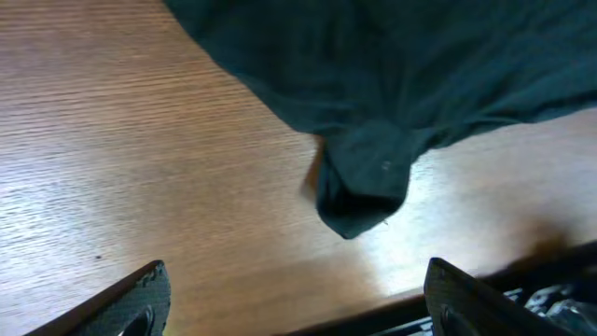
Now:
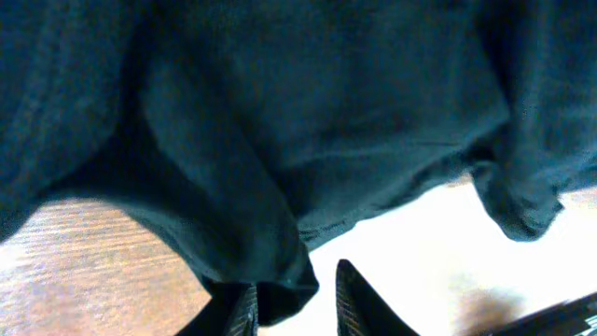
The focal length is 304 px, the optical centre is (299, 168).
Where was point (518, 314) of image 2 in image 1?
[579, 237]
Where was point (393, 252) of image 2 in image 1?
[457, 159]
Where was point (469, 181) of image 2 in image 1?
hidden
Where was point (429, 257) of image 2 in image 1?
[486, 166]
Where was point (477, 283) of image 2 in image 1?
[532, 196]
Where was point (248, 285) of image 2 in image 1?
on the gripper
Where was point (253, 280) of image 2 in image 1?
on the gripper
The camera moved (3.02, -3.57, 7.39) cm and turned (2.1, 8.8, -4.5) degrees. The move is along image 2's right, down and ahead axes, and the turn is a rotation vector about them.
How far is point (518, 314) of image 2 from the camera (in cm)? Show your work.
Match in image 1: (579, 237)
Lens distortion: small
Without the rotation = (579, 237) rotated by (-2.1, -8.8, 4.5) degrees = (499, 258)
Disparity in y = 258 − 314 = -56 px
Pixels from centre = 258 − 168 = 90 px
Depth = (focal length × move down − pixels from centre × move ahead) / disparity = (304 × (-3.57) − 90 × 7.39) / (-56) = (-1085.28 − 665.1) / (-56) = -1750.38 / (-56) = 31.3 cm
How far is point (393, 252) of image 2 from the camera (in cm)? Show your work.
Match in image 1: (457, 159)
Lens distortion: small
Without the rotation = (457, 159) rotated by (-2.1, -8.8, 4.5) degrees = (402, 180)
Disparity in y = 180 − 252 = -72 px
Pixels from centre = 180 − 168 = 12 px
Depth = (focal length × move down − pixels from centre × move ahead) / disparity = (304 × (-3.57) − 12 × 7.39) / (-72) = (-1085.28 − 88.68) / (-72) = -1173.96 / (-72) = 16.3 cm
